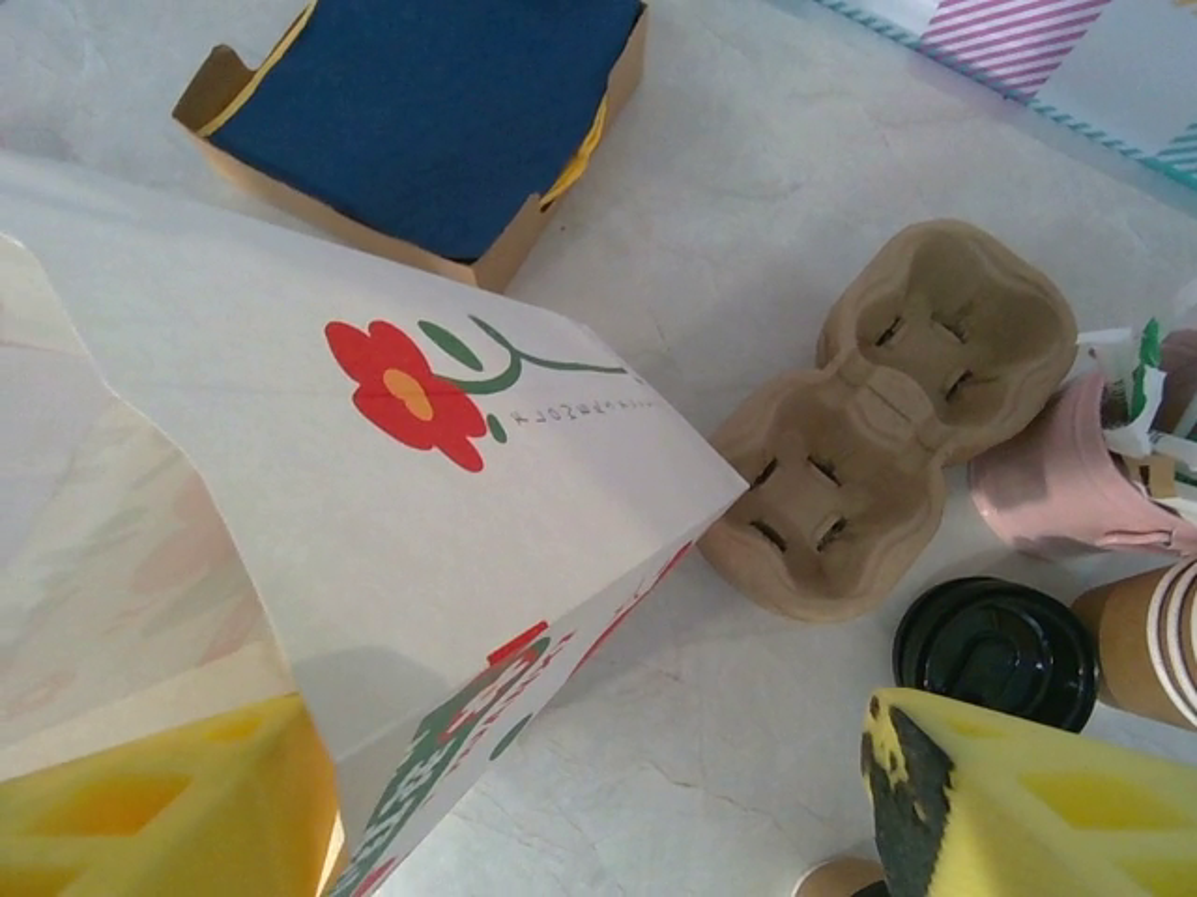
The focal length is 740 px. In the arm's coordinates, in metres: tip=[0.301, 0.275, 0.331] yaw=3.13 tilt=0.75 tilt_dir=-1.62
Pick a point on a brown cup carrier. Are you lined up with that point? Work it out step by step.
Brown cup carrier: at (949, 341)
Going straight down, the gripper lands at: (577, 686)
Offset right in the picture ≈ 0.201 m
Offset up in the picture ≈ 0.177 m
Picture right, in the arm's axes = (cos(yaw), sin(yaw)) = (cos(3.13), sin(3.13)) = (-1.000, 0.012)
Picture up, in the arm's axes = (-sin(yaw), cos(yaw)) = (-0.012, -1.000)
Move = offset right × picture right + offset up × picture up = 0.201 × (-1.000, 0.012) + 0.177 × (-0.012, -1.000) = (-0.203, -0.175) m
Goal = tip + move = (0.301, 0.275) + (-0.203, -0.175) = (0.098, 0.100) m
Length of the move = √((-0.203)² + (-0.175)²) = 0.268 m
Lined up (within 0.02 m)? 0.268 ≥ 0.02, so no
